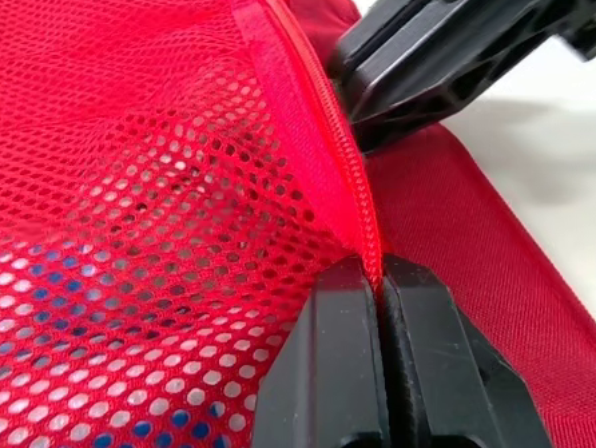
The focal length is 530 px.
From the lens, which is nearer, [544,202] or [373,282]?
[373,282]

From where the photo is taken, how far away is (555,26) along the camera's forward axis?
0.115 meters

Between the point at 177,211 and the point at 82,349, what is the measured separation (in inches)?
1.34

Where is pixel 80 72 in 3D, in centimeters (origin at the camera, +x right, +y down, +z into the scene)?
(-6.4, -4.5, 15.6)

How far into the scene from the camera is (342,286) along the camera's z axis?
0.076 metres

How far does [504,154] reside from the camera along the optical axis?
14.7cm

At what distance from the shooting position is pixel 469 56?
0.114m

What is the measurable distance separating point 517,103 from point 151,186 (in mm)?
113

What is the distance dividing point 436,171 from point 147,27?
10.0 cm

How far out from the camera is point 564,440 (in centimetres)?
10.2

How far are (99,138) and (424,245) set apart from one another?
88 millimetres

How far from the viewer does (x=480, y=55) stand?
4.50 inches

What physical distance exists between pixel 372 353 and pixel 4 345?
0.077 metres

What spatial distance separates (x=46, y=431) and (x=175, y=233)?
0.044 meters

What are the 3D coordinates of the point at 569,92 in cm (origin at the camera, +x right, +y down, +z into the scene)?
(8.7, -4.2, 16.2)

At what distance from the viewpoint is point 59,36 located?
0.168 m

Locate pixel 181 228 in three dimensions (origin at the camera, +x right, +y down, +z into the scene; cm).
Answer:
(-2.5, 0.1, 11.5)

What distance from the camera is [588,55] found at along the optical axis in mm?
132

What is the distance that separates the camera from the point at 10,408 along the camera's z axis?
0.309ft

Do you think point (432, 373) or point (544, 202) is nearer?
point (432, 373)
